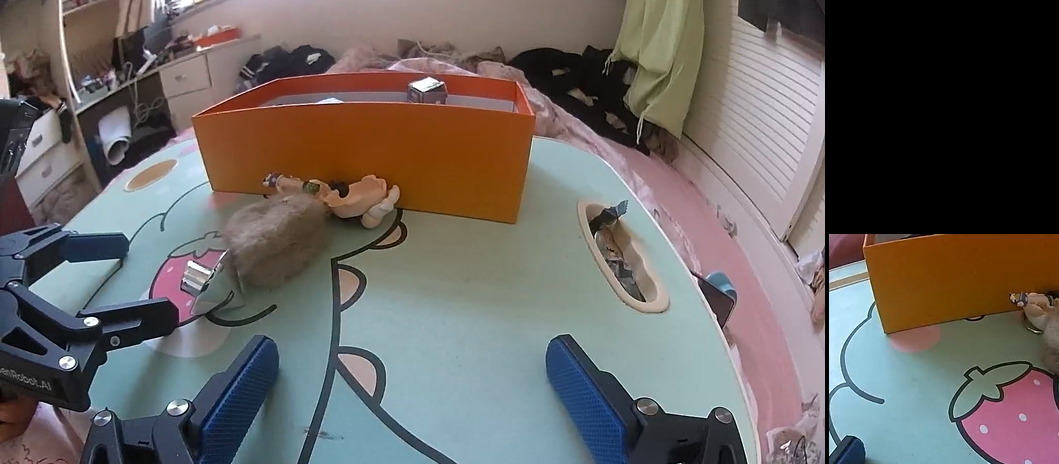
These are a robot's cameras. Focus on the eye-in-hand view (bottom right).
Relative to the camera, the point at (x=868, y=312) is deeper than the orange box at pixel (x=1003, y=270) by 4 cm.
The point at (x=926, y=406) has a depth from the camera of 15 cm.
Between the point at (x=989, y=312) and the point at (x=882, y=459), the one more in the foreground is the point at (x=882, y=459).
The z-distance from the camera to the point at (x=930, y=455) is 12 cm.
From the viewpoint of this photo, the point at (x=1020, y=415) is 14 cm away.
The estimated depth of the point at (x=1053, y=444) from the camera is 12 cm.
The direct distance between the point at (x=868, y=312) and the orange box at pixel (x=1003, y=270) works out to 12 cm.
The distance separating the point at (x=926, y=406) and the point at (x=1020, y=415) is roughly 6 cm.
